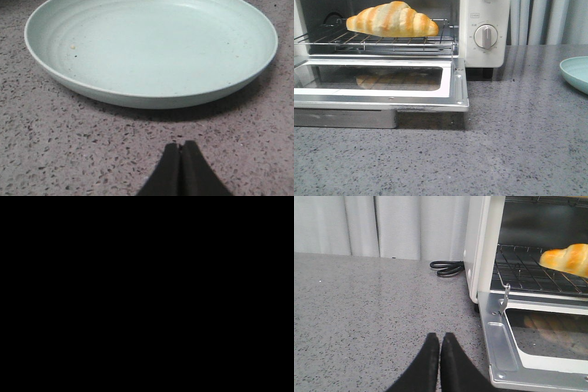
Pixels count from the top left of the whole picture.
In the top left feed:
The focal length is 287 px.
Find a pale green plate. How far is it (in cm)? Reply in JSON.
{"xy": [150, 42], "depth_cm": 26.3}
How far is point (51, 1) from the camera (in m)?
0.26
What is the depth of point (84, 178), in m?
0.15
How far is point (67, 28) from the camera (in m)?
0.26
